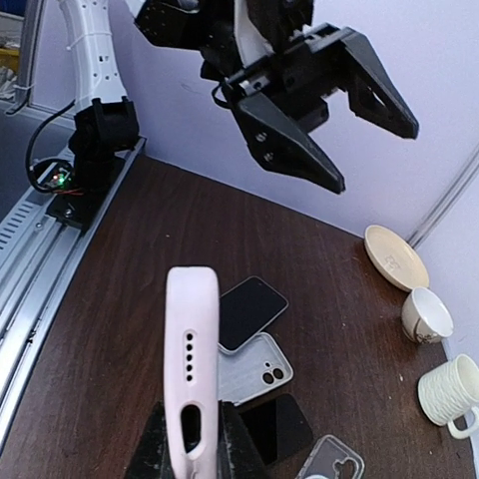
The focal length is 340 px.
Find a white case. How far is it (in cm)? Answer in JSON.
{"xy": [241, 369], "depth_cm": 38.3}
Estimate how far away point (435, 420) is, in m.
0.391
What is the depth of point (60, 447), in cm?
25.7
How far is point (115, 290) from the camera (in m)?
0.410
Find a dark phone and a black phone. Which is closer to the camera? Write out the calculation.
Dark phone: at (279, 429), depth ≈ 33.6 cm
Black phone: at (252, 303), depth ≈ 45.3 cm
Comparison: 33.6 < 45.3
Answer: dark phone
